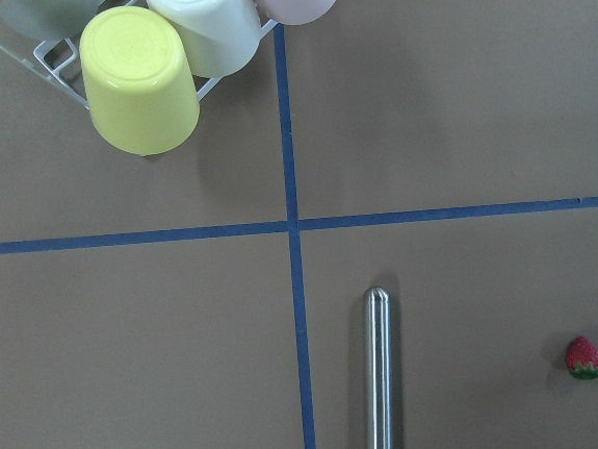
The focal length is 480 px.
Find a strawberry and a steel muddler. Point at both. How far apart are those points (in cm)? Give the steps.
Strawberry: pixel (586, 358), depth ≈ 41.1 cm
Steel muddler: pixel (379, 380), depth ≈ 41.2 cm
Gap in the image plane ≈ 17.7 cm
Depth gap = 41.2 − 41.1 = 0.1 cm
Total distance = √(gap in the image plane² + depth gap²) = √(17.7² + 0.1²) = 17.7 cm
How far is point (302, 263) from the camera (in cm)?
43.0
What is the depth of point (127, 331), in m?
0.418
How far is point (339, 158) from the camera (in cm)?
43.9
